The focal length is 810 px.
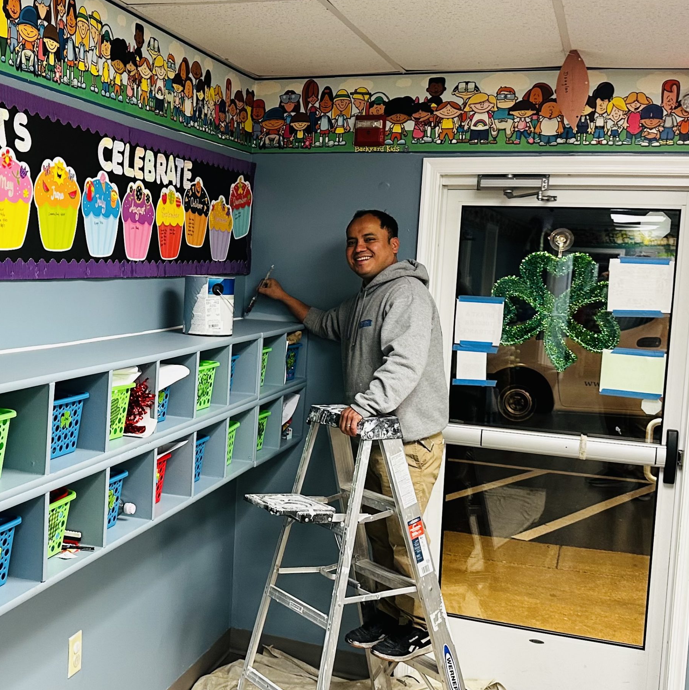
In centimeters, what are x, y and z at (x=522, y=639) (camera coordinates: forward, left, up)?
(308, -68, -112)

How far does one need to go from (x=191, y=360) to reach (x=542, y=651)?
1.80 meters

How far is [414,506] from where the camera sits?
2.48 m

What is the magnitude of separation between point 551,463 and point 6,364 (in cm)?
201

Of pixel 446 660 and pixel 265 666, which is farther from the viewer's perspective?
pixel 265 666

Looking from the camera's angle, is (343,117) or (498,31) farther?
(343,117)

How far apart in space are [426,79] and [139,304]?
133 centimetres

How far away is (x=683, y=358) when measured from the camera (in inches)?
112

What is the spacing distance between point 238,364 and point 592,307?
4.24 ft

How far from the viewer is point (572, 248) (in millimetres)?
2938

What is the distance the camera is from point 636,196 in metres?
2.86

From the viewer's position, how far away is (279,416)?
298cm

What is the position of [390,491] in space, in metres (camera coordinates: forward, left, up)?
(2.71, -0.16, -0.49)

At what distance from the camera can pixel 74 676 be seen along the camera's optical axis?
236 centimetres

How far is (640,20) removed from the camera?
7.20ft

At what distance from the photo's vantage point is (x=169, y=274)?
2.67 meters

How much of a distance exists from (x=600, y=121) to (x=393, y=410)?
123cm

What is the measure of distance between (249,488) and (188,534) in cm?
41

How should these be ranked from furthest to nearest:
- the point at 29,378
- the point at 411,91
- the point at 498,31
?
the point at 411,91 → the point at 498,31 → the point at 29,378

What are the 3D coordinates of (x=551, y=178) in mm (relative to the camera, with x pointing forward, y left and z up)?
(2882, -740, 593)

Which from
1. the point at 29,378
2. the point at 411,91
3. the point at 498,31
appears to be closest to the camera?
the point at 29,378

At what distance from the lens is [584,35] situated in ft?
7.77

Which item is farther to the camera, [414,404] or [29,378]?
[414,404]
